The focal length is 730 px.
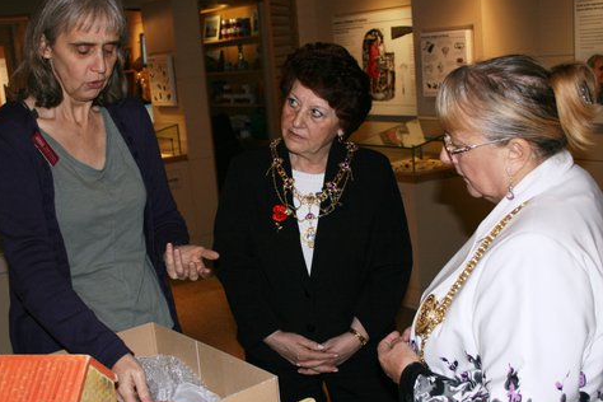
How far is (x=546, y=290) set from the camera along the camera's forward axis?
1346 mm

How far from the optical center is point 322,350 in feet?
7.72

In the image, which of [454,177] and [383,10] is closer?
[454,177]

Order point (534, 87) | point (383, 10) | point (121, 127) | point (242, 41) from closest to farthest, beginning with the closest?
point (534, 87) < point (121, 127) < point (383, 10) < point (242, 41)

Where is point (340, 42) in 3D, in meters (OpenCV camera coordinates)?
(0.42, -1.70, 7.89)

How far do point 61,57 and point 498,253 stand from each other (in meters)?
1.15

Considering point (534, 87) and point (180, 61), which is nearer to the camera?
point (534, 87)

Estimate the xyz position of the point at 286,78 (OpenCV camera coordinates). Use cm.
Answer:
(-5, -41, 245)

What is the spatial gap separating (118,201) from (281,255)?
0.67 m

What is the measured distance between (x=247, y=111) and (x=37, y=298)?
7498mm

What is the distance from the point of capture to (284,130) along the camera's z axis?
7.98 ft

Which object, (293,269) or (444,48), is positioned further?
(444,48)

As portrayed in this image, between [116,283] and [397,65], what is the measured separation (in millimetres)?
5770

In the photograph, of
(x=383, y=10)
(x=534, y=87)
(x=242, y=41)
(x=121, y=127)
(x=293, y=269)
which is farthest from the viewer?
(x=242, y=41)

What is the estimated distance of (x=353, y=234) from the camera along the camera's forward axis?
7.85ft

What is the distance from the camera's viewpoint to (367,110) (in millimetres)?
2500

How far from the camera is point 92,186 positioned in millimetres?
1844

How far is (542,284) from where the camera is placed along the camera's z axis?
135 cm

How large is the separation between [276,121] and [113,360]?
23.8 feet

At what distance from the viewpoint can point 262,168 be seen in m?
2.46

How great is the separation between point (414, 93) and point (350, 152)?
4812mm

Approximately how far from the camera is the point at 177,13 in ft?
25.0

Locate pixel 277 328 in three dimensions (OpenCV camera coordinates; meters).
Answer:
(-0.08, 0.43, 2.43)
